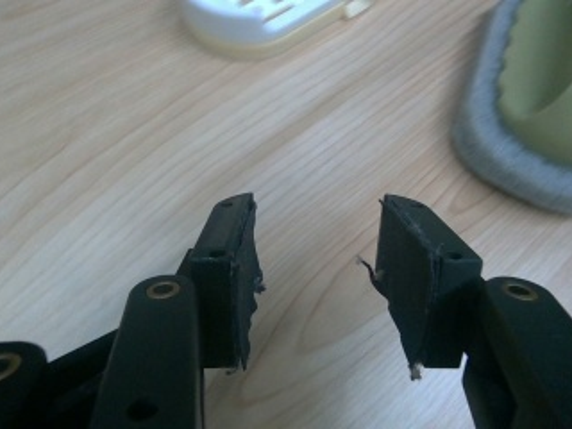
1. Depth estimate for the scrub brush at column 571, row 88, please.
15.0 centimeters
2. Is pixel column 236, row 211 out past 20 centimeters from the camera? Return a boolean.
false
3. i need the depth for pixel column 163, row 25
20.9 centimeters
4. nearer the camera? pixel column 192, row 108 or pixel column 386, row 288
pixel column 386, row 288
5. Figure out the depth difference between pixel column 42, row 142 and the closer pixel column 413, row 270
9.2 centimeters
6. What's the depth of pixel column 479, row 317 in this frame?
7.2 centimeters
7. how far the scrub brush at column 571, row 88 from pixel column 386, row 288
11.9 centimeters
